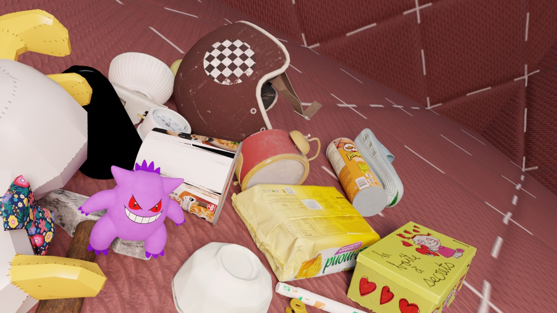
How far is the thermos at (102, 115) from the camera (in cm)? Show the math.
Opposite edges: (90, 66), (109, 179)
Physical span across the view ≈ 16.6 cm
Span in pixels = √((109 − 90)² + (179 − 66)²) = 115 px
Focal length ≈ 400 px
Depth = focal length × physical span / span in pixels = 400 × 16.6 / 115 = 57.7 cm
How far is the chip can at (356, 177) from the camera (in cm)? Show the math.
Opposite edges: (334, 139), (377, 213)
Physical span across the view ≈ 19.4 cm
Span in pixels = √((377 − 334)² + (213 − 139)²) = 86 px
Depth = focal length × physical span / span in pixels = 400 × 19.4 / 86 = 90.2 cm
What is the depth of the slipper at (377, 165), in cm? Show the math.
Opposite edges: (363, 129), (399, 201)
Physical span across the view ≈ 19.9 cm
Span in pixels = √((399 − 363)² + (201 − 129)²) = 80 px
Depth = focal length × physical span / span in pixels = 400 × 19.9 / 80 = 99.5 cm
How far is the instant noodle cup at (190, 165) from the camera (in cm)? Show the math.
Opposite edges: (137, 153), (230, 185)
Physical span across the view ≈ 13.7 cm
Span in pixels = √((230 − 137)² + (185 − 153)²) = 98 px
Depth = focal length × physical span / span in pixels = 400 × 13.7 / 98 = 55.9 cm
